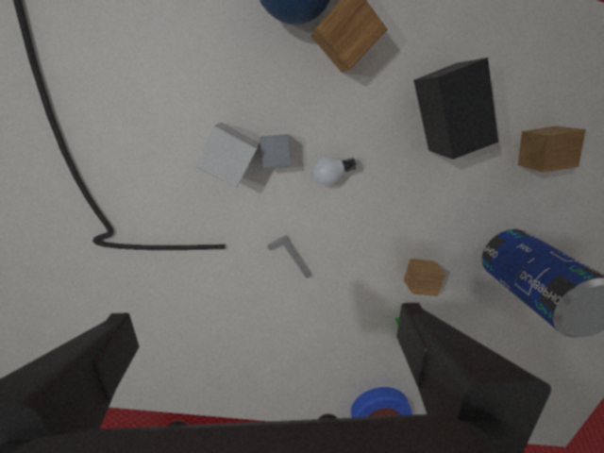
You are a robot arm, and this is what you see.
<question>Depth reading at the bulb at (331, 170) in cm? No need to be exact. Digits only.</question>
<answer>32</answer>
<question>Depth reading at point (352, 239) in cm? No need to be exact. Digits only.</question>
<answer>38</answer>
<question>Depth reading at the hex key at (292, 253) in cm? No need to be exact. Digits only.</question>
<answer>38</answer>
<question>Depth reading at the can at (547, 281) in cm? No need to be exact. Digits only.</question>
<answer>31</answer>
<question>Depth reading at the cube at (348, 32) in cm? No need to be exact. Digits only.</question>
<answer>26</answer>
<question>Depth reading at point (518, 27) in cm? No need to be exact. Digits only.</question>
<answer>31</answer>
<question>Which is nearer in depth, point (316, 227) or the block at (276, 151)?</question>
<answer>block at (276, 151)</answer>
